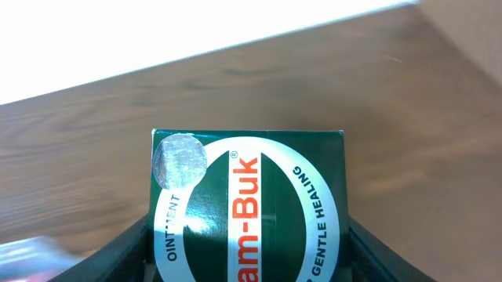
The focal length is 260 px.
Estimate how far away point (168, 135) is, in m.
0.080
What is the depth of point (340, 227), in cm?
7.6
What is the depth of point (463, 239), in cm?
27.5
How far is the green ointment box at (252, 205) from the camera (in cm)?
7.9
